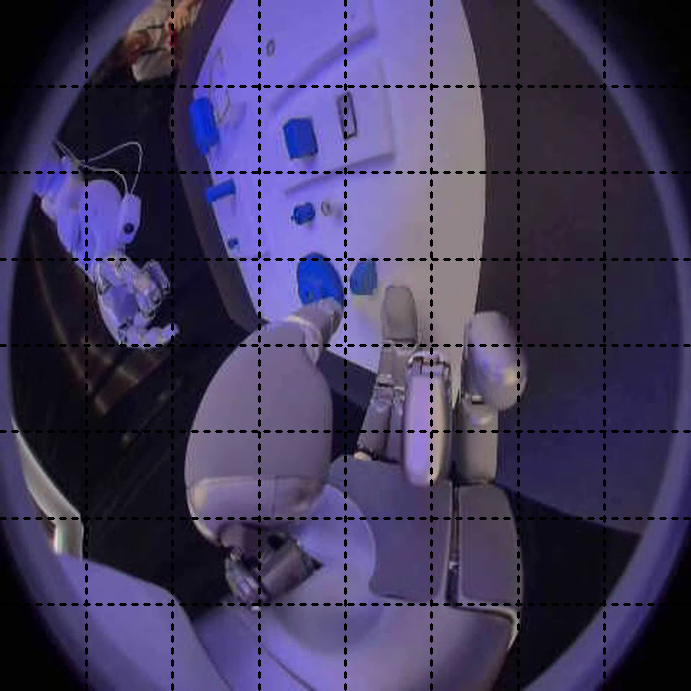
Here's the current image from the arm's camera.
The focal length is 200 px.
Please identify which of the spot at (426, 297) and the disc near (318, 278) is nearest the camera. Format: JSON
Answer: {"estimate": "spot at (426, 297)"}
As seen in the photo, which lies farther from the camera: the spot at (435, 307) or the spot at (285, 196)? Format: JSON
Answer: {"estimate": "spot at (285, 196)"}
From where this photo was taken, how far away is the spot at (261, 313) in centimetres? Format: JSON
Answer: {"estimate_cm": 36.0}
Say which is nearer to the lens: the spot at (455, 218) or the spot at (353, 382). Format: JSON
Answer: {"estimate": "spot at (455, 218)"}
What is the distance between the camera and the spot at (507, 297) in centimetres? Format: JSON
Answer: {"estimate_cm": 10.1}
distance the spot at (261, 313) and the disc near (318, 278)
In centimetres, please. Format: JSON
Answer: {"estimate_cm": 23.7}
